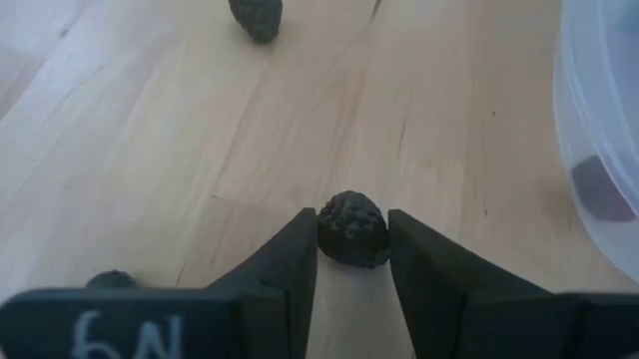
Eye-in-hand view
(1) Work out how far the blackberry is from the camera's viewpoint. Measure in inches. Number only.
Solution: 3.6
